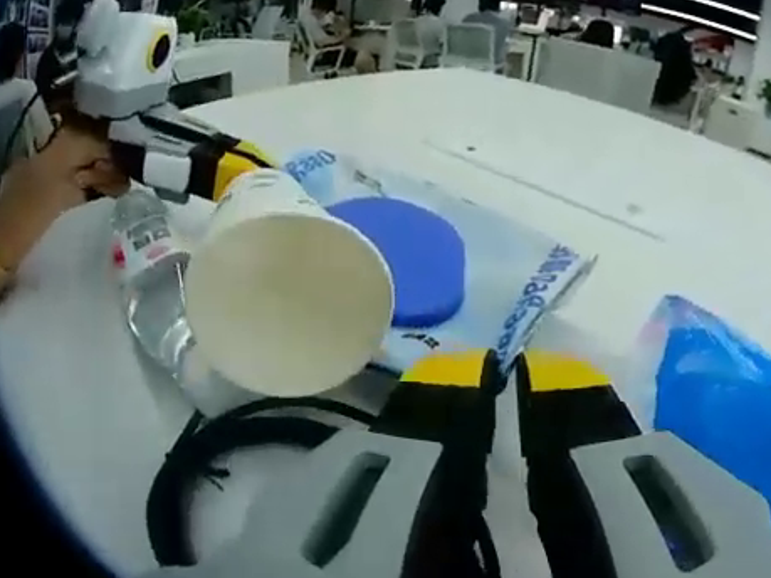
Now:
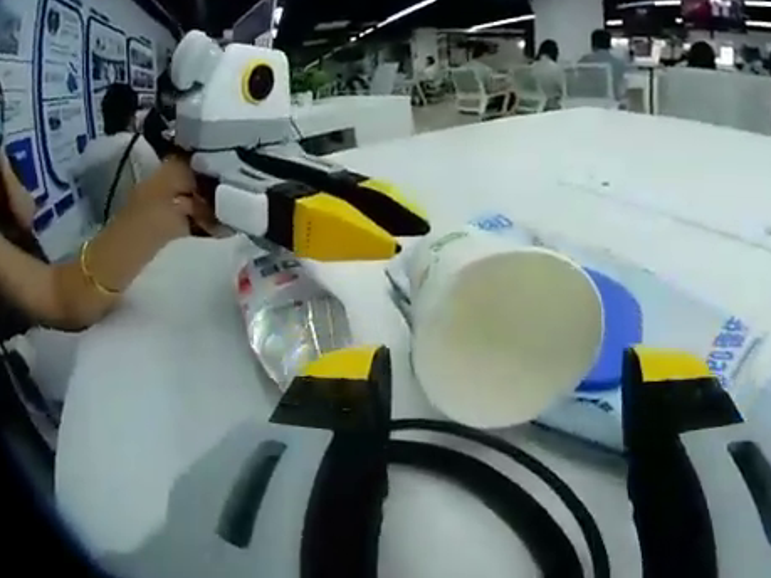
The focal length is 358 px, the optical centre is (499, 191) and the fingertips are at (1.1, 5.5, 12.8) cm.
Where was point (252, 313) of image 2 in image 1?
[127, 288]
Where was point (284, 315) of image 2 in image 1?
[157, 289]
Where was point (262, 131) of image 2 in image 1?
[154, 95]
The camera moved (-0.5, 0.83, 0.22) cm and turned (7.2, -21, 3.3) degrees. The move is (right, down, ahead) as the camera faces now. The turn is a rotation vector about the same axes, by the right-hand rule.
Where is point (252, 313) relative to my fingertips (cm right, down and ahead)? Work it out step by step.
Match in image 1: (127, 288)
Lens distortion: too large to triangulate
Depth ≈ 13.3 cm
Right of the camera ≈ -11.7 cm
Down from the camera ≈ 5.8 cm
From the fingertips = (right, down, depth) − fingertips = (-11.7, 5.8, 13.3) − (1.1, 5.5, 12.8) = (-12.8, 0.3, 0.5) cm
Is that point where the fingertips would close? no
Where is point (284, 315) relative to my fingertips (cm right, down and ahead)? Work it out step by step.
Match in image 1: (157, 289)
Lens distortion: too large to triangulate
Depth ≈ 13.3 cm
Right of the camera ≈ -9.7 cm
Down from the camera ≈ 5.6 cm
From the fingertips = (right, down, depth) − fingertips = (-9.7, 5.6, 13.3) − (1.1, 5.5, 12.8) = (-10.8, 0.1, 0.5) cm
Is that point where the fingertips would close? no
